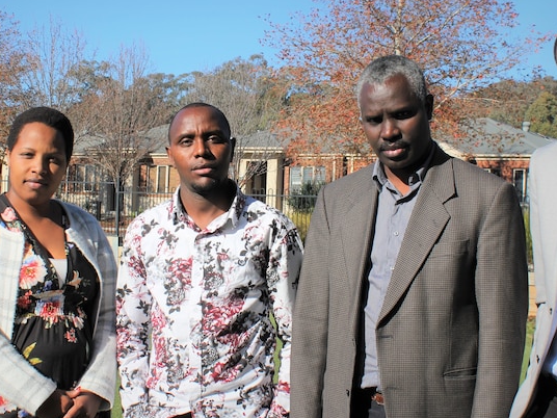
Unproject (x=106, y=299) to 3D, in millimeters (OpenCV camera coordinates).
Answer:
(-751, 397, 3083)

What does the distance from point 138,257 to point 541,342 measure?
166cm

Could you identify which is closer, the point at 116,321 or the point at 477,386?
the point at 477,386

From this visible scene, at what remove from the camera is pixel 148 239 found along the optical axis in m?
3.12

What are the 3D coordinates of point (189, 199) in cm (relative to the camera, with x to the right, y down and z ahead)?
(-39, -4, 309)

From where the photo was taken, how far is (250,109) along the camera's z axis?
3599cm

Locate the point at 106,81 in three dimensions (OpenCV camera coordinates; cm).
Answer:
(-804, -596, 3307)

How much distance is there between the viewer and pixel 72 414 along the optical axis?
8.95ft

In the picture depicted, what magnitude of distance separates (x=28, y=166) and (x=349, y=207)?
133 centimetres

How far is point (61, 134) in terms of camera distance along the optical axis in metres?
3.03

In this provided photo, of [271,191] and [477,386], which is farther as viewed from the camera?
[271,191]

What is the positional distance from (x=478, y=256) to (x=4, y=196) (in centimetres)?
195

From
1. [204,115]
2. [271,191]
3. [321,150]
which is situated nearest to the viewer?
[204,115]

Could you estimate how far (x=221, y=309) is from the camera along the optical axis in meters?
2.90

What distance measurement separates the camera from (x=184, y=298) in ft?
9.73

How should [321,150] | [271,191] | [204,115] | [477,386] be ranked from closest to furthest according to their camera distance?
[477,386]
[204,115]
[321,150]
[271,191]

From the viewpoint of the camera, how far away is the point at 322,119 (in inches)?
810

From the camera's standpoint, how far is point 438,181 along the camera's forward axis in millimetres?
2682

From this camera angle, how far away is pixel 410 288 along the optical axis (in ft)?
8.42

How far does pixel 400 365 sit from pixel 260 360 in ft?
2.14

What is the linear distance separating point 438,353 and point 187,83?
178 feet

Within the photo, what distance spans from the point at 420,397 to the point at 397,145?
0.91 m

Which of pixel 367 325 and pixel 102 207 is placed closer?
pixel 367 325
